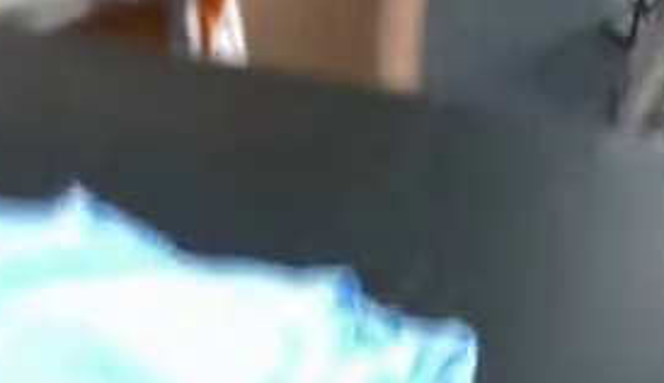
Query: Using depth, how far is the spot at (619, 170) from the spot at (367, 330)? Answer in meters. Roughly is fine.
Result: 0.25 meters or so.
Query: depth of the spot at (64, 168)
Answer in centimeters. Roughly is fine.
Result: Around 47 centimeters.
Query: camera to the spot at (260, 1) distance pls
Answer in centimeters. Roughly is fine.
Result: 194 centimeters, roughly.
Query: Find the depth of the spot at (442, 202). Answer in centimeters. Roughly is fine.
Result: 45 centimeters, roughly.
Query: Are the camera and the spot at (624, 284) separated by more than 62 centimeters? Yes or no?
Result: No
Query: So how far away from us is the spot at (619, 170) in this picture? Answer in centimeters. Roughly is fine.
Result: About 49 centimeters from the camera.
